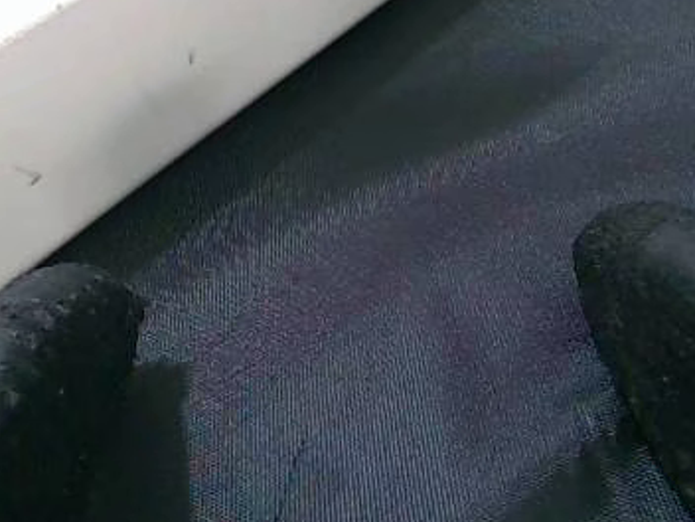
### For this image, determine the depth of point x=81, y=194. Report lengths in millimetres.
105

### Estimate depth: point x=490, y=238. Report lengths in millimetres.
120

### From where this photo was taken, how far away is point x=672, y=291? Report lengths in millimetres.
81

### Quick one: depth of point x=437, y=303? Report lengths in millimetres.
112

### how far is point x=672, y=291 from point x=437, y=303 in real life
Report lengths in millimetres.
37

